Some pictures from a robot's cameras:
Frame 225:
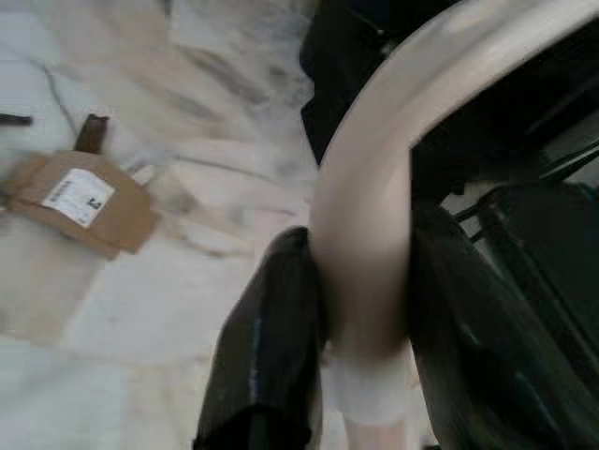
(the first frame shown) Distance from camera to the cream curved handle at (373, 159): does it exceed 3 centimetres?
yes
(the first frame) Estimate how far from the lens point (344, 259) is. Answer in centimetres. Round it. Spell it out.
seven centimetres
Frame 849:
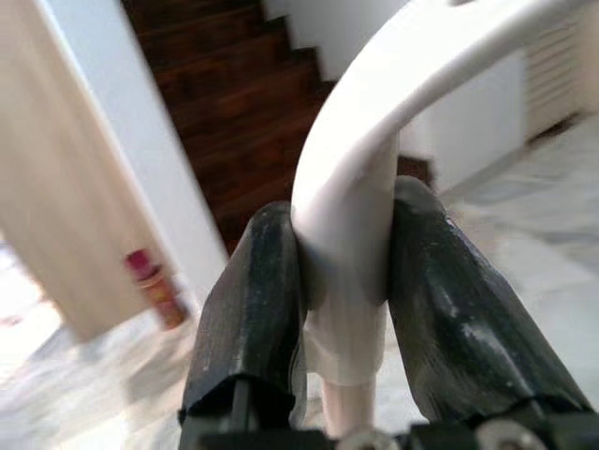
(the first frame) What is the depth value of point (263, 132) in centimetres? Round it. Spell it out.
one hundred four centimetres
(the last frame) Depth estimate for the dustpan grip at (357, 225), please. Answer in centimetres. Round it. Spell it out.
seven centimetres
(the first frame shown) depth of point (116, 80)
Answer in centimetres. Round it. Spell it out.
ninety-two centimetres
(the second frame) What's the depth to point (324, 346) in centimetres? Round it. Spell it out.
nine centimetres
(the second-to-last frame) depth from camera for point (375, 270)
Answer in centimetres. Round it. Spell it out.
seven centimetres
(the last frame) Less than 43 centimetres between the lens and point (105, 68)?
no
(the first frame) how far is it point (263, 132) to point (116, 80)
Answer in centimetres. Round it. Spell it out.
thirty-eight centimetres
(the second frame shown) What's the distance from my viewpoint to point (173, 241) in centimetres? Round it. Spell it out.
one hundred two centimetres
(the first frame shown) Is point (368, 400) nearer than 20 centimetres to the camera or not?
yes
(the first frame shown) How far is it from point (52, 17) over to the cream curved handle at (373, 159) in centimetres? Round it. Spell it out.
one hundred seventeen centimetres
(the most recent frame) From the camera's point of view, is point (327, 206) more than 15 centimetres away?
no
